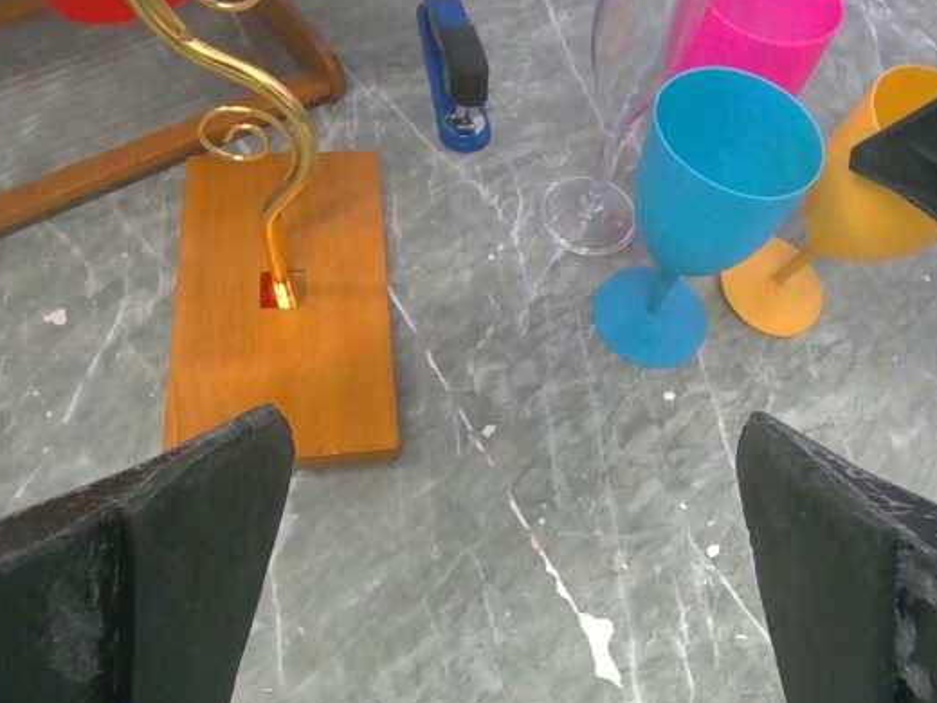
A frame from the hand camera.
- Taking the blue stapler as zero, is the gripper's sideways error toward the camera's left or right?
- right
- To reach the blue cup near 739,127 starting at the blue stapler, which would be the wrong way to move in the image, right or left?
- left
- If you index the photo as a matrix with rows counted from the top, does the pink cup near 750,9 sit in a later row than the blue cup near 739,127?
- no
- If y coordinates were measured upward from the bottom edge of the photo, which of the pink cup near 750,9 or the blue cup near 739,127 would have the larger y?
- the pink cup
